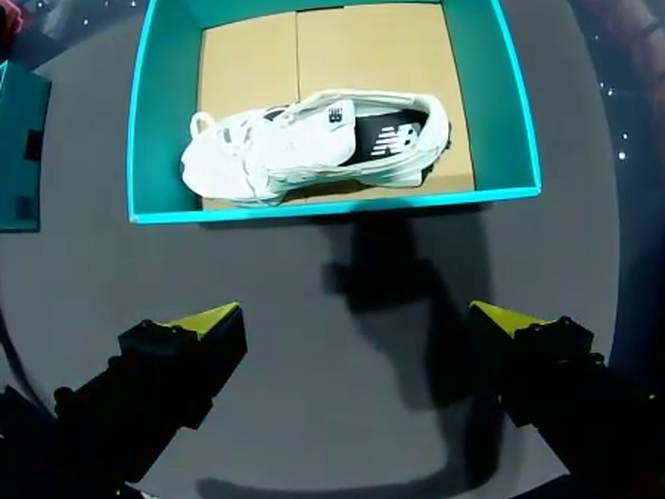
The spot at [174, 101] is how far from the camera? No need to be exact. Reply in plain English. Somewhere near 12 in.
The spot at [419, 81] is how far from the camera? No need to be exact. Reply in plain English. Somewhere near 13 in.
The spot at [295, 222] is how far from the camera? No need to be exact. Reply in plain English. Somewhere near 15 in.
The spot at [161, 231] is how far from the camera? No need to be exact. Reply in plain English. Somewhere near 15 in.
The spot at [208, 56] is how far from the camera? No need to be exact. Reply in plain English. Somewhere near 14 in.
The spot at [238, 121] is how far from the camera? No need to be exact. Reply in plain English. Somewhere near 11 in.
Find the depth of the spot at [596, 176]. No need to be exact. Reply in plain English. The camera is 14 in from the spot at [596, 176].
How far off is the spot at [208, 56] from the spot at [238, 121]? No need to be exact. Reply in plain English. Close to 7 in.
